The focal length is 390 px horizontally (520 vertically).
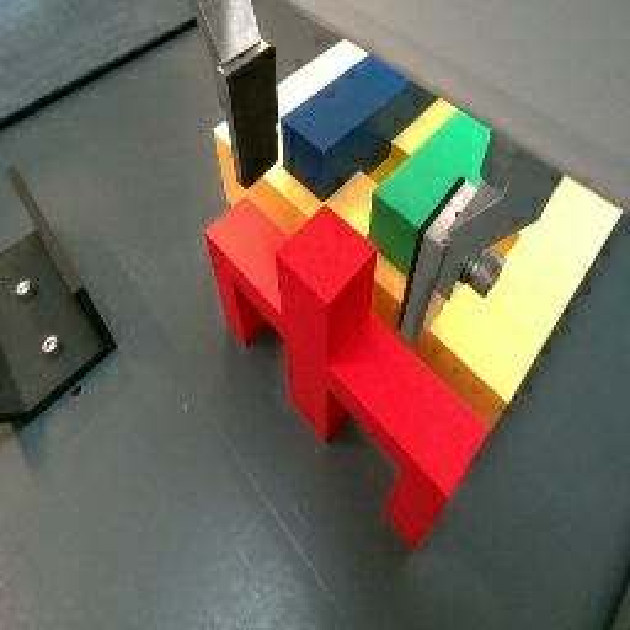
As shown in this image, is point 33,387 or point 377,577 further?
point 33,387

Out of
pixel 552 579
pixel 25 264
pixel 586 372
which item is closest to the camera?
pixel 552 579

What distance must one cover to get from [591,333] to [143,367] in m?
0.296

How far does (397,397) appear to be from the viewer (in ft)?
0.532

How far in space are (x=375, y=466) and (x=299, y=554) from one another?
0.181ft

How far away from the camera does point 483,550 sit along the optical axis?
0.196 meters

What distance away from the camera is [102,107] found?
39.1 cm

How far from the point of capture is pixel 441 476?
147 mm

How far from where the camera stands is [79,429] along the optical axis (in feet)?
0.764

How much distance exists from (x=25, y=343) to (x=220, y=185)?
16.8cm

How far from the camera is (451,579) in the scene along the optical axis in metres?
0.190

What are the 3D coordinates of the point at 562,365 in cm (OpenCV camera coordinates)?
(16.2, 2.4, 24.2)

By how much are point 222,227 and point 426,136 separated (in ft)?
0.492

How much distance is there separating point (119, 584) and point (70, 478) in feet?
0.190

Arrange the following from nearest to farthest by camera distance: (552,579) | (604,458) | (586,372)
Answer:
(552,579), (604,458), (586,372)

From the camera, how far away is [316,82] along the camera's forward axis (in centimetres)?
29.9

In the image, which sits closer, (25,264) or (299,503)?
(299,503)

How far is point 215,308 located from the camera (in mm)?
271

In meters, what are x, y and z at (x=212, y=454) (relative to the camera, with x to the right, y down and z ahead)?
(-0.056, 0.061, 0.224)

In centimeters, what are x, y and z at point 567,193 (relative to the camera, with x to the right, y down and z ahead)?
(16.0, -5.6, 23.4)

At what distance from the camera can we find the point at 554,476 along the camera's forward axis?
0.211 meters

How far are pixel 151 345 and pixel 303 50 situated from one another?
0.311 m

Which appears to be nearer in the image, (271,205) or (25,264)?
(271,205)
